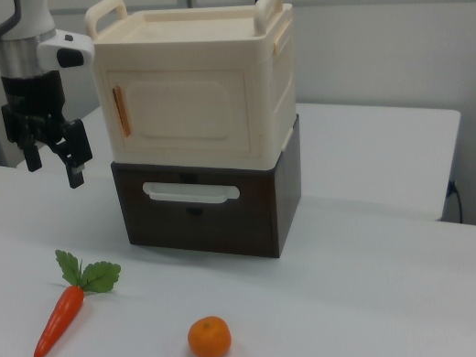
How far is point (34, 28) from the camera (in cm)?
67.5
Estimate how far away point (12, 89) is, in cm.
71.8
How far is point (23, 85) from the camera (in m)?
0.710
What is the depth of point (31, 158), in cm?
83.8
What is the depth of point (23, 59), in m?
0.686
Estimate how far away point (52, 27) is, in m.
0.707
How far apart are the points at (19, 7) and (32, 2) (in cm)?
2.3
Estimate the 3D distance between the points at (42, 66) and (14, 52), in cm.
3.7
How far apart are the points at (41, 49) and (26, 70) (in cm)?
3.2
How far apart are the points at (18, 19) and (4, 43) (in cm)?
3.7
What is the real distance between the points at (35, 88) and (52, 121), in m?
0.051
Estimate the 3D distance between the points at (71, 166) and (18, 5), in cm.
22.3
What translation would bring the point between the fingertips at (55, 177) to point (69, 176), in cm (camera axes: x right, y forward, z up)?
3.1, -4.3, -0.2
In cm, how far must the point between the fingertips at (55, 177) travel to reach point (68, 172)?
5.5
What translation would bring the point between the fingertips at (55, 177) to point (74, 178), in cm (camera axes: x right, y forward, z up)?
3.8, -4.1, -0.4
